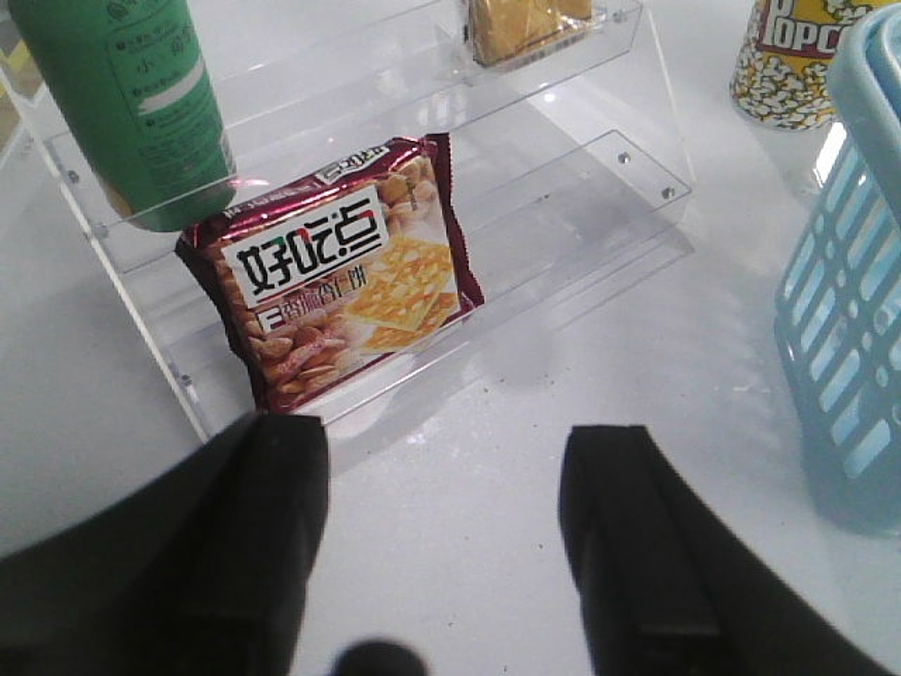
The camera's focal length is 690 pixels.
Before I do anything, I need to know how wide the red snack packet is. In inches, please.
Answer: 5 inches.
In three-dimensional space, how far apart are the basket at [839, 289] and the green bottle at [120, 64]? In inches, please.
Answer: 14 inches.
